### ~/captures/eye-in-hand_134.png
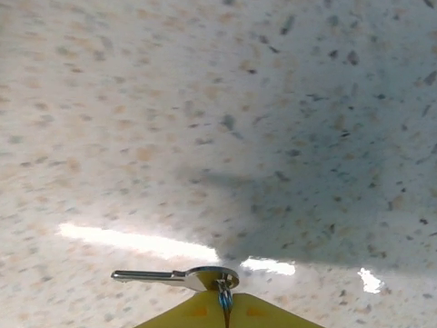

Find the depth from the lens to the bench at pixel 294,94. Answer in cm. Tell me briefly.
Estimated at 9.3 cm.
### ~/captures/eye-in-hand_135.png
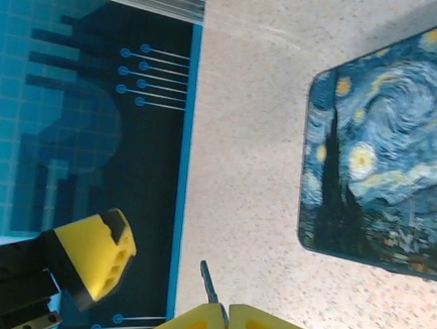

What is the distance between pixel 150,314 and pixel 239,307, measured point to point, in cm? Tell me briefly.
About 75.2 cm, straight-line.
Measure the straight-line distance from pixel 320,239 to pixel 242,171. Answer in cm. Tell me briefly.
About 28.6 cm.
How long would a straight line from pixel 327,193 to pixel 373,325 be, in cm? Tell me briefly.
Around 12.5 cm.
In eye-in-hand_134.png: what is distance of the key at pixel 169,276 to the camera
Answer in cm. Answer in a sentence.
Its depth is about 11.2 cm.
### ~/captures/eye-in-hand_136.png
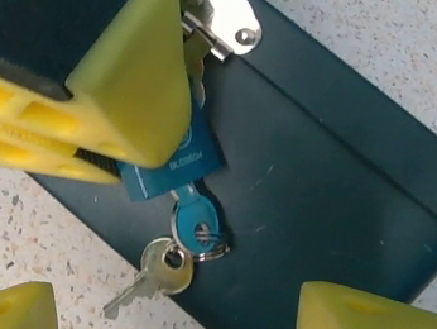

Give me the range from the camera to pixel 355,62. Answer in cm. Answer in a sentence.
Pixel 355,62 sits about 31.9 cm away.
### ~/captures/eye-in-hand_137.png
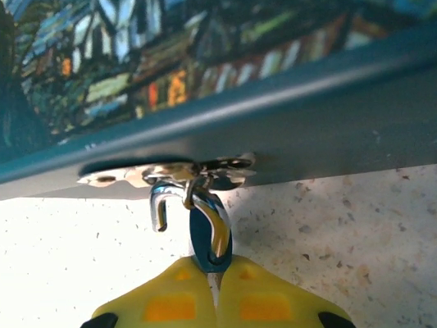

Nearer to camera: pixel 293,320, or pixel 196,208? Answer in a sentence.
The nearer one is pixel 293,320.
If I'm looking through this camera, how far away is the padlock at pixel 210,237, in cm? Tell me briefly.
Around 8.7 cm.
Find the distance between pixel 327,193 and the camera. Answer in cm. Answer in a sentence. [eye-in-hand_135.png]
That's 26.5 cm.
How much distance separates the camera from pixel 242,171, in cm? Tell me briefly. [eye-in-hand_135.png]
Estimated at 54.6 cm.
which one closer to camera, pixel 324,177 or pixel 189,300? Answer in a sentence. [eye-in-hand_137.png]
I'd say pixel 189,300.
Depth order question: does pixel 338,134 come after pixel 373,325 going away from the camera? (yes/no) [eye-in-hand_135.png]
no
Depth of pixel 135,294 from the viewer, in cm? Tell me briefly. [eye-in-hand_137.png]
Approximately 7.1 cm.
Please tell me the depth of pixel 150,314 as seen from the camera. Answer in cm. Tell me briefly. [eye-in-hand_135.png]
Maybe 77.5 cm.
